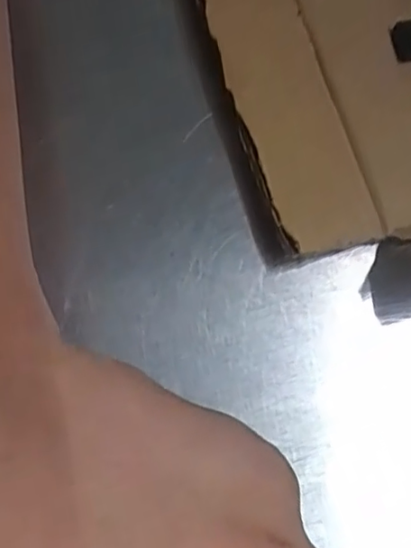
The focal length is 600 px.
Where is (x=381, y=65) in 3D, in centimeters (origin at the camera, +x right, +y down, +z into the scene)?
(5.9, -7.0, 20.4)

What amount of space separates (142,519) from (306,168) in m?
0.23

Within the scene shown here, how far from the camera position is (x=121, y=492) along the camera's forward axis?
0.10m

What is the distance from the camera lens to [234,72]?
25.7cm

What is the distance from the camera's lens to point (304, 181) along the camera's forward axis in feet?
1.02

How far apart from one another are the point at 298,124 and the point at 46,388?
0.22 m

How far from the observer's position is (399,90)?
20.4 cm

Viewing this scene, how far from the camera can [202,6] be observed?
0.20 meters

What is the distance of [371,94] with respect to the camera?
202 mm

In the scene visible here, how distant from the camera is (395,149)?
0.20 metres

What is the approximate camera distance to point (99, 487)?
99 millimetres

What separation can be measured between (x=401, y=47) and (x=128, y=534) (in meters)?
0.18

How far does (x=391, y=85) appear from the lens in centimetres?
20.4

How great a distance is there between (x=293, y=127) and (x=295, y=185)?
0.03 m

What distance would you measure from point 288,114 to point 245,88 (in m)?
0.03

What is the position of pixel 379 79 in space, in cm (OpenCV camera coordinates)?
(5.8, -6.5, 20.4)

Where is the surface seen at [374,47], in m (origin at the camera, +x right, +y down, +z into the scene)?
(0.056, -0.076, 0.204)

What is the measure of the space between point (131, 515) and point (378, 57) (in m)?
0.17
